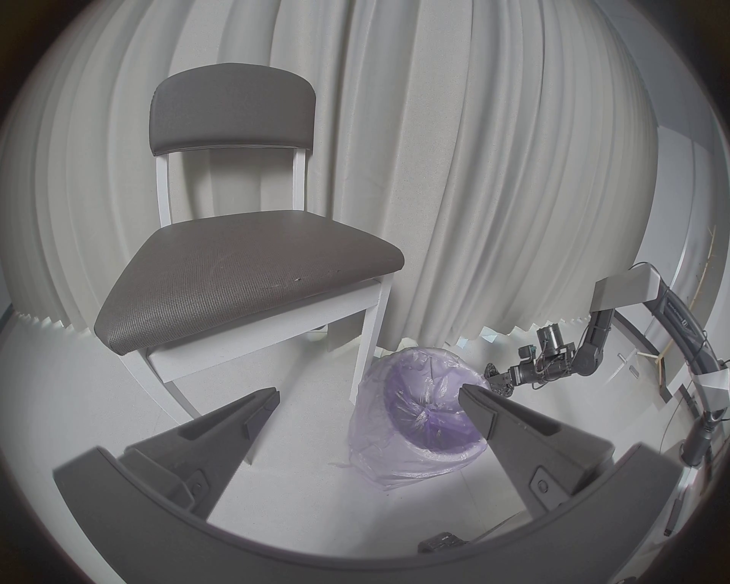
Operator: As seen in the photo, which lies farther from the camera: the point at (262,442) or the point at (242,203)?
Robot: the point at (242,203)
Operator: As seen in the photo, which lies farther from the camera: the point at (431,364) or the point at (413,428)?
Robot: the point at (431,364)
Operator: Roughly how far is the point at (289,222) from the point at (242,203) in the actual scene?
Robot: approx. 247 mm
Operator: What's the spatial distance between the point at (431,364) and the point at (262,442)?
Robot: approx. 441 mm
